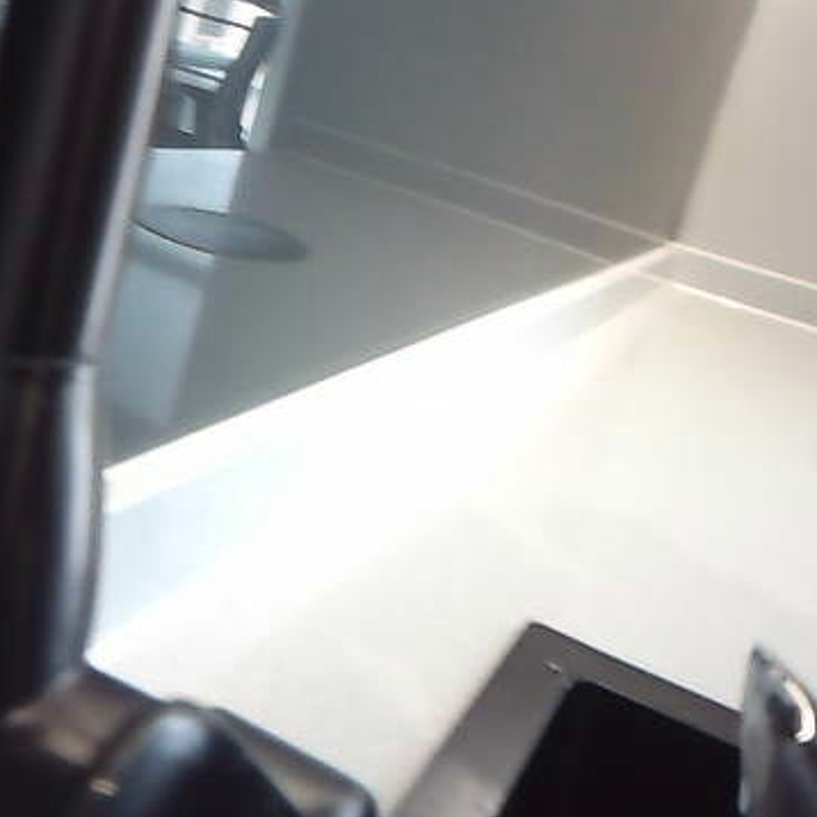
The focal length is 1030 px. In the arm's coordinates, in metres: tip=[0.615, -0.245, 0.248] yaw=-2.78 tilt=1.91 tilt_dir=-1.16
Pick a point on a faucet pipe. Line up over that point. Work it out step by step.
Faucet pipe: at (62, 181)
Spot straight below the gripper: below the image
Error right in the image ≈ -0.051 m
Error up in the image ≈ 0.060 m
Image right, in the arm's axes = (cos(yaw), sin(yaw)) = (cos(-2.78), sin(-2.78)) = (-0.935, -0.354)
Image up, in the arm's axes = (-sin(yaw), cos(yaw)) = (0.354, -0.935)
Move = error right × image right + error up × image up = -0.051 × (-0.935, -0.354) + 0.060 × (0.354, -0.935) = (0.069, -0.038) m
New position = tip + move = (0.615, -0.245) + (0.069, -0.038) = (0.684, -0.283) m
Length of the move = √(0.069² + (-0.038)²) = 0.079 m
Lined up before moving (within 0.02 m)? 0.079 ≥ 0.02, so no
